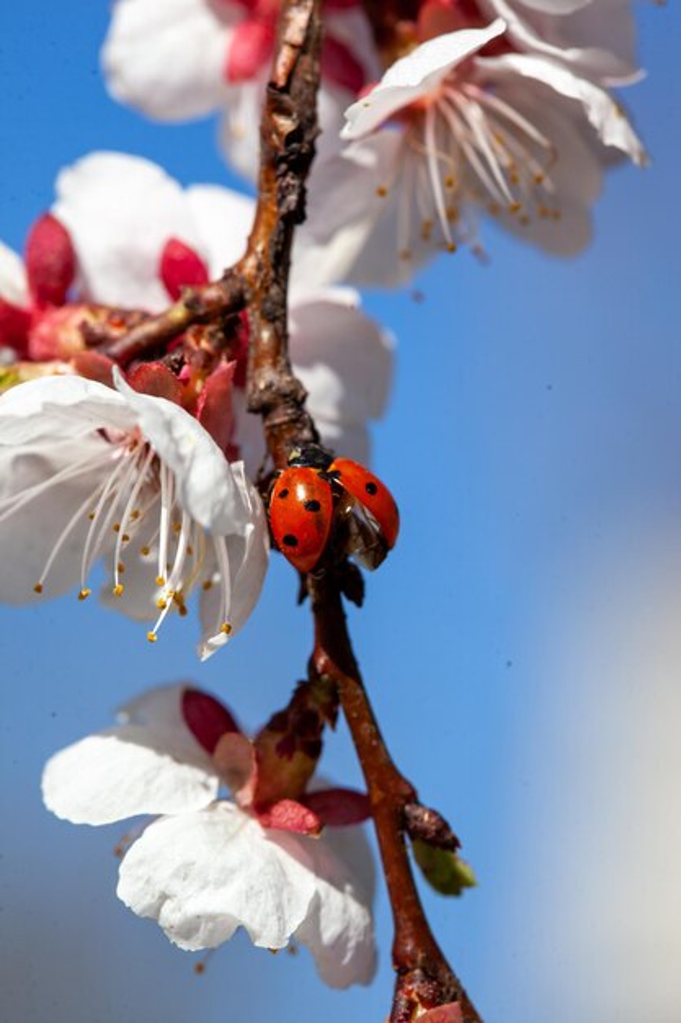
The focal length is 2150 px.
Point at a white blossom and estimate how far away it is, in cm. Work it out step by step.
Position in the image: (221, 241)
Edge pixels: (67, 169), (384, 407)
Apparent size = sqrt((384 - 67)**2 + (407 - 169)**2) = 396 px
Actual size ~ 2.5 cm
Distance = focal length * actual size / apparent size = 2150 * 2.5 / 396 = 13.6 cm
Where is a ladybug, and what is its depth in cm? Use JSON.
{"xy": [329, 507], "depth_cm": 9.7}
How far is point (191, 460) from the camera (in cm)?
9.6
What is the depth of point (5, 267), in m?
0.130
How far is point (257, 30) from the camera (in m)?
0.141
